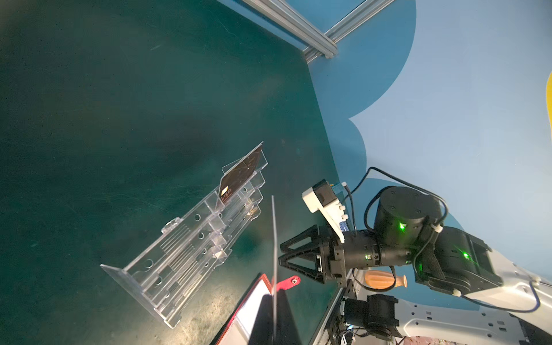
I'm trying to tell which is farther from the camera, the point at [48, 308] or the point at [251, 112].
Answer: I'd go with the point at [251, 112].
Less than 4 inches from the camera: is that where the point at [440, 220] is? (Y/N)
Answer: N.
Is the separation between the point at [141, 95] and the camera under 20 inches? (Y/N)
Answer: Y.
